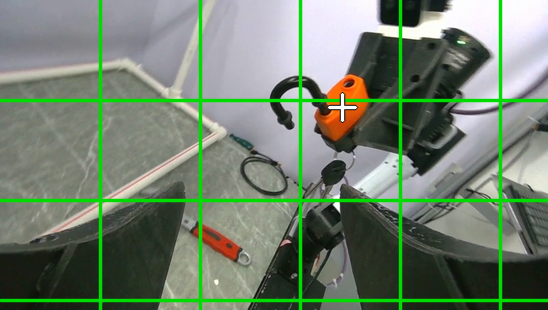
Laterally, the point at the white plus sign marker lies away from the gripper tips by 2.0 in to the right.
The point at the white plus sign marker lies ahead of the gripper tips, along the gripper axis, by 2.6 in.
